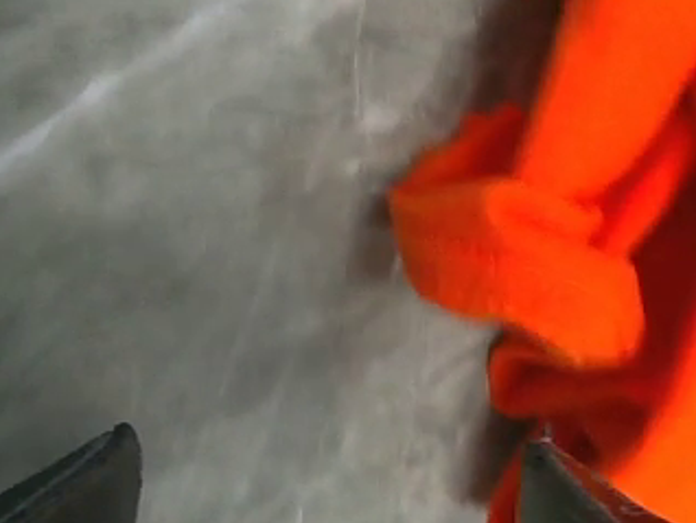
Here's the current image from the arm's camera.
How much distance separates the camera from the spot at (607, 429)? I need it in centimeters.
19.0 cm
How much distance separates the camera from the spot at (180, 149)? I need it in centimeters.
15.0 cm
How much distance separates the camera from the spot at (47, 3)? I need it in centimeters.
12.9 cm
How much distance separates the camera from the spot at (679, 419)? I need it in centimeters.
18.0 cm
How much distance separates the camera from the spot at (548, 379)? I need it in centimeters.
20.9 cm
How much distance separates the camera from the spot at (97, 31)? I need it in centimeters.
13.5 cm
